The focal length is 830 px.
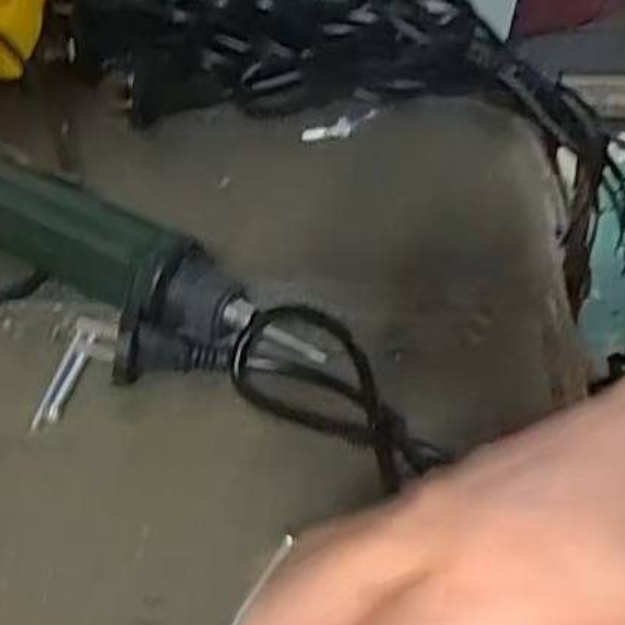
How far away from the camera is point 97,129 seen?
0.483 metres

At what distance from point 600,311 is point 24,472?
4.541 feet

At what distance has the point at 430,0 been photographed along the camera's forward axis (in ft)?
1.712

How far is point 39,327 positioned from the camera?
374 millimetres

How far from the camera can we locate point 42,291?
15.07 inches

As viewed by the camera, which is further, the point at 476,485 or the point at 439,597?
the point at 476,485

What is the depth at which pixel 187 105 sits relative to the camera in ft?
1.718

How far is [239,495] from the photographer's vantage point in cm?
30.9

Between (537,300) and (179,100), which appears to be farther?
(179,100)

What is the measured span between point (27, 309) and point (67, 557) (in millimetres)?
132

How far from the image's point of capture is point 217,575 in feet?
0.933

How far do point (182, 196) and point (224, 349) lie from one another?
0.422ft

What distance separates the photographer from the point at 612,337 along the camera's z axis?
154.1cm

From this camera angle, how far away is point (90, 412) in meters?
0.333

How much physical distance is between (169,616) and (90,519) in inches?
2.01

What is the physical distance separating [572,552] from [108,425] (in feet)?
0.703

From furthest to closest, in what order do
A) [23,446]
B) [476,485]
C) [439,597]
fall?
[23,446] > [476,485] > [439,597]

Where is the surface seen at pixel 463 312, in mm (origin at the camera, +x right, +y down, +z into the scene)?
(69, 1, 387)

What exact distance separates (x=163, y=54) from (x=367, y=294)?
213mm

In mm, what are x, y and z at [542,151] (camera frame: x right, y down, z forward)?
(138, -94, 521)

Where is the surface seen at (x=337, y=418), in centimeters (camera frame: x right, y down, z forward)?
(1.1, 4.4, 34.0)

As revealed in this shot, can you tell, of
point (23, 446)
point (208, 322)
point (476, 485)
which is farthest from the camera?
point (208, 322)
